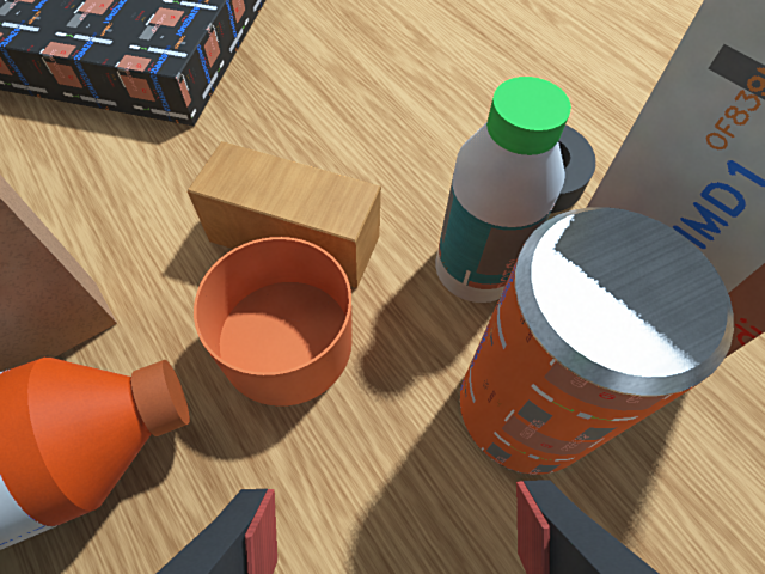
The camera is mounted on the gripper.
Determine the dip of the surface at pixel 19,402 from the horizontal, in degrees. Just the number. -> 7
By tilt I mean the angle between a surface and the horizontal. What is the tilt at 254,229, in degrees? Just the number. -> 90
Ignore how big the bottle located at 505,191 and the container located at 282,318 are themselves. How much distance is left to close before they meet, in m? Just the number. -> 0.06
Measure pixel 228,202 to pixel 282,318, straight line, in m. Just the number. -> 0.07
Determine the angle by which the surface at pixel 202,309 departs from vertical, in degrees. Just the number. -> 1
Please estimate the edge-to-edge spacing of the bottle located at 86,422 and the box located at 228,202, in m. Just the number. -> 0.08
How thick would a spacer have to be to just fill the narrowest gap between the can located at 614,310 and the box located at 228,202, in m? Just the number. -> 0.08
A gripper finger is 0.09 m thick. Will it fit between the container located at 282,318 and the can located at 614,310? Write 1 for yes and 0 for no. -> 0
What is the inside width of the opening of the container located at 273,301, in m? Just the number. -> 0.07
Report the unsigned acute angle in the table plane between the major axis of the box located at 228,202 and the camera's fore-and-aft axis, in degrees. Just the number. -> 73
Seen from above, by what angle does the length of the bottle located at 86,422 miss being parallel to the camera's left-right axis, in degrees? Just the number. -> 24
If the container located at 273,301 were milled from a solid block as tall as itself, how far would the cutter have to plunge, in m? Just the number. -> 0.04
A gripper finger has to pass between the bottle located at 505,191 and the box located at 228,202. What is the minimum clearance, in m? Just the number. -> 0.04
